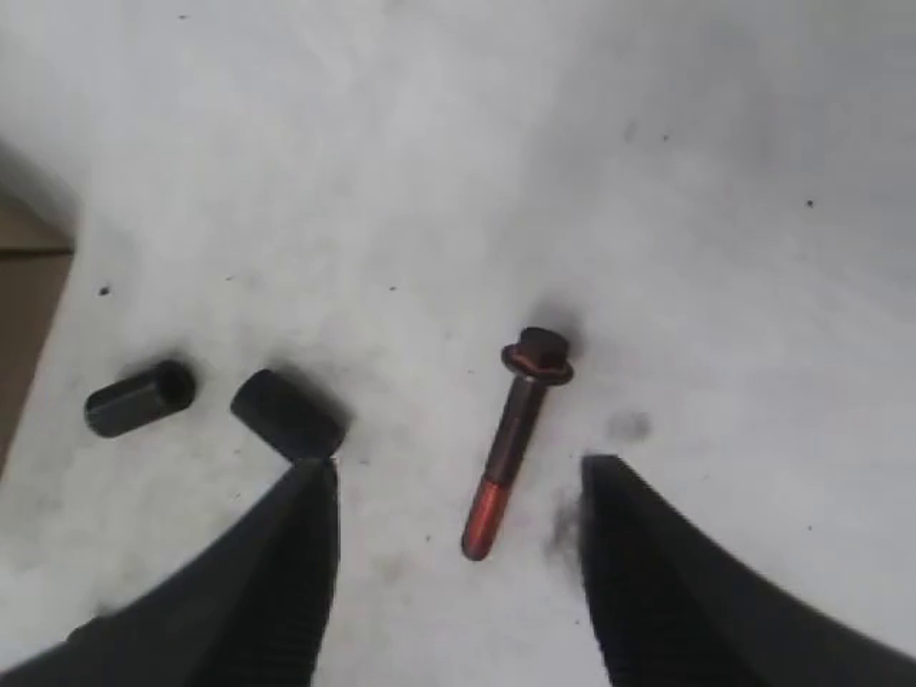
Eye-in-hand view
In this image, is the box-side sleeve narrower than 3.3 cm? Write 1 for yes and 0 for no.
1
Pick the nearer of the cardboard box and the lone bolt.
the lone bolt
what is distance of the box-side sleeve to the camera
about 22.4 cm
